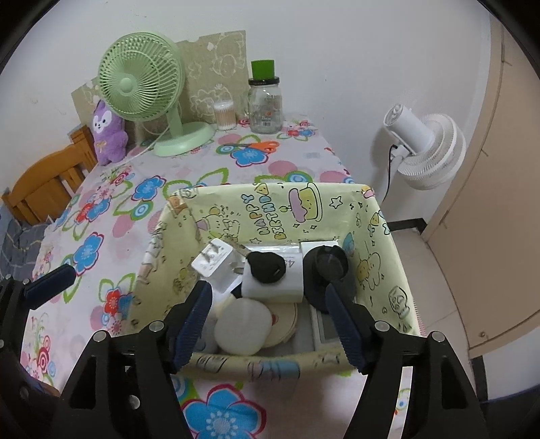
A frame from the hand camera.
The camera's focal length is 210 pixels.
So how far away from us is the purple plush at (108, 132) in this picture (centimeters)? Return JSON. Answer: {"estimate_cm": 41.0}
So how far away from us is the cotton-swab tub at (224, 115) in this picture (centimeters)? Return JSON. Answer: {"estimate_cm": 47.6}
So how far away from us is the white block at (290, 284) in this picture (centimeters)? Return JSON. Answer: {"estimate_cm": 18.0}
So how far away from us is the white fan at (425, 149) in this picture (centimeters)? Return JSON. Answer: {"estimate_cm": 45.5}
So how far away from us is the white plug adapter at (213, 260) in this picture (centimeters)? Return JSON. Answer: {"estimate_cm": 19.2}
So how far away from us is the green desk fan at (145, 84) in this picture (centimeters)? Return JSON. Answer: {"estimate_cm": 26.7}
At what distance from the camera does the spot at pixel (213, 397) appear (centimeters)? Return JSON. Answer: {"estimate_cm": 15.0}
